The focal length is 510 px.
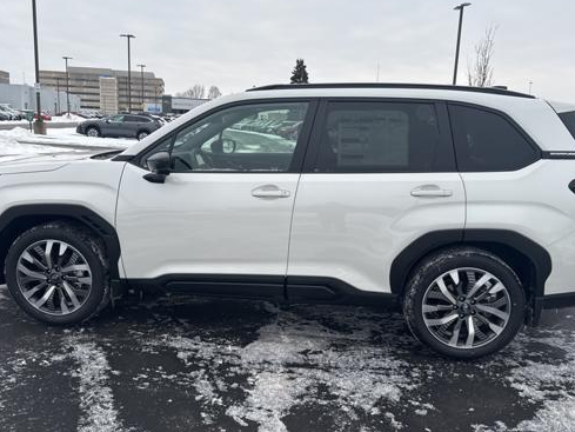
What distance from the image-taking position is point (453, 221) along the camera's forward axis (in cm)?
344

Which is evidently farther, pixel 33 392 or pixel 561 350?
pixel 561 350

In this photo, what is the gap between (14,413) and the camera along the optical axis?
2.81 metres

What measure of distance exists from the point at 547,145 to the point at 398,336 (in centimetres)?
177

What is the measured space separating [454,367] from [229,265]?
1740mm

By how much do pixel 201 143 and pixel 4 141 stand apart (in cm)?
2196

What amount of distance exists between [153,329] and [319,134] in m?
2.00

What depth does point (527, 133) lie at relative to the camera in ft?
11.5

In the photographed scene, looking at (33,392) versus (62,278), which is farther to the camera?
(62,278)

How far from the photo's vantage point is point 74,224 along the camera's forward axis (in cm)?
391

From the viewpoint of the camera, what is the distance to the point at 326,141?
3609 millimetres

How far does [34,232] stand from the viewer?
12.6 ft

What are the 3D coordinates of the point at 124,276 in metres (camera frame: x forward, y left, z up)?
(3.82, 1.24, -0.46)

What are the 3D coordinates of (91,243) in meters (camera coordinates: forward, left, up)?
(3.82, 1.49, -0.21)

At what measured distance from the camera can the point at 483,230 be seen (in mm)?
3444

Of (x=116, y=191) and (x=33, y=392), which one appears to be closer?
(x=33, y=392)

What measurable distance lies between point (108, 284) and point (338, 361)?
184 cm

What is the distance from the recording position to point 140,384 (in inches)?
125

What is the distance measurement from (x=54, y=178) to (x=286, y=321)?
215 centimetres

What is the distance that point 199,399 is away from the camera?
9.87ft

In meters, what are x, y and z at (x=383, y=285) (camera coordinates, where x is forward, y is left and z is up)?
(3.58, -0.68, -0.49)
